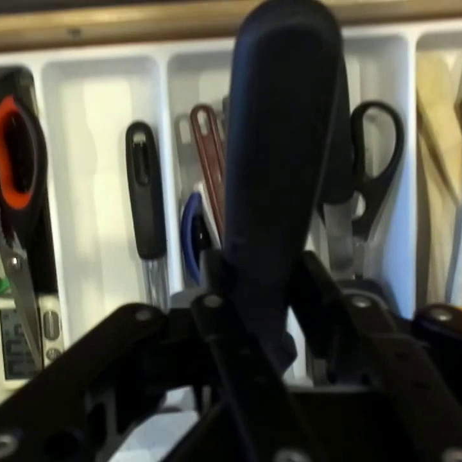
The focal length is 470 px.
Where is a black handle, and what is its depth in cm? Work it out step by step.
Location: (142, 148)
Edges: (139, 121), (151, 259)
Size in pixels = √((151 − 139)² + (259 − 121)²) = 139 px
True size ≈ 11.4 cm
Distance from the camera = focal length × true size ÷ size in pixels = 470 × 11.4 ÷ 139 = 38.5 cm
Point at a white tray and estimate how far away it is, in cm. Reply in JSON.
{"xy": [117, 84], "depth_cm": 37.4}
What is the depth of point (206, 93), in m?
0.39
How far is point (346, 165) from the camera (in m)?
0.37
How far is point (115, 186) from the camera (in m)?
0.40
